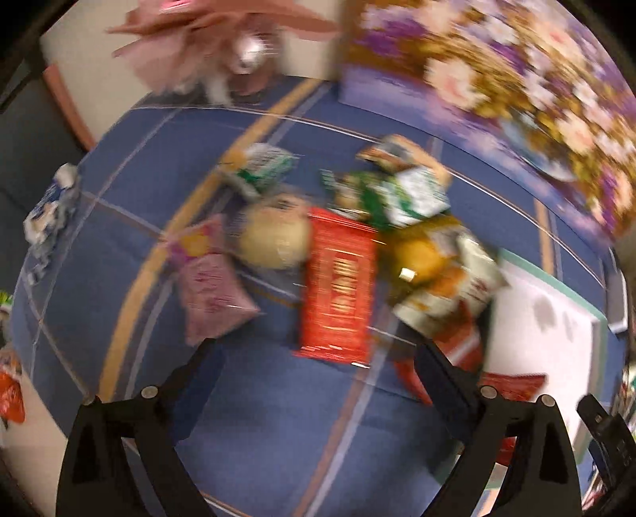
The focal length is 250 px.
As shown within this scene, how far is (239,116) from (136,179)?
0.582ft

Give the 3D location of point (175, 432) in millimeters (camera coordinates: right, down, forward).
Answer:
(-46, 52, 56)

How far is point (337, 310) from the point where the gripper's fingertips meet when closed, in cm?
5.1

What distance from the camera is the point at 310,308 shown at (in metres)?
0.173

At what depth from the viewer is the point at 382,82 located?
0.840ft

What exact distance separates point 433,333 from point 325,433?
11.9 cm

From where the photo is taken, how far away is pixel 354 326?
7.11 inches

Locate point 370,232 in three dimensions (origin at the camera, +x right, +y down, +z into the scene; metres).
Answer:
(0.046, -0.034, 0.204)

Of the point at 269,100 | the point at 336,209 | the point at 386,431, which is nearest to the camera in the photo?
the point at 386,431

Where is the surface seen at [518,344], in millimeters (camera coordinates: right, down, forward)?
(211, 76, 183)

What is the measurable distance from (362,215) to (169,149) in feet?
0.953

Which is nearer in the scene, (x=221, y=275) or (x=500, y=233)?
(x=221, y=275)

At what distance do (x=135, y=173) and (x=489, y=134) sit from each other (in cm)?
50.9

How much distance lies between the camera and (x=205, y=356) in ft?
0.286

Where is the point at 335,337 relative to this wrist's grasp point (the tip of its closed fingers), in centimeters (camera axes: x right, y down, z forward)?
(1.4, 1.2, 4.3)

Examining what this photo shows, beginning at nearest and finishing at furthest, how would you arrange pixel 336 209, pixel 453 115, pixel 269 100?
pixel 336 209
pixel 453 115
pixel 269 100

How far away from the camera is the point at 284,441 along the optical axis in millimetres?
160

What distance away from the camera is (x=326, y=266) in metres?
0.183

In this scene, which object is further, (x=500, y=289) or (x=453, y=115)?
(x=453, y=115)

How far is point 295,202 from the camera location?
7.20 inches

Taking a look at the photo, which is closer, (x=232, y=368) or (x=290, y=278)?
(x=232, y=368)

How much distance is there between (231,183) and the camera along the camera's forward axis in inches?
9.02

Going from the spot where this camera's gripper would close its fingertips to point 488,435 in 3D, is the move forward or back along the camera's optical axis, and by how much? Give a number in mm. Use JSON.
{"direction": "back", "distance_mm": 86}

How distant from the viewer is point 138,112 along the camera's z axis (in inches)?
13.11

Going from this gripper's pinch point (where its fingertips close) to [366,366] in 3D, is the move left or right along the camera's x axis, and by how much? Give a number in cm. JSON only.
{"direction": "right", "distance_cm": 4.0}

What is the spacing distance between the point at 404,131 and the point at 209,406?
397 millimetres

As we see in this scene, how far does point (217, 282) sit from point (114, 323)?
5.74 inches
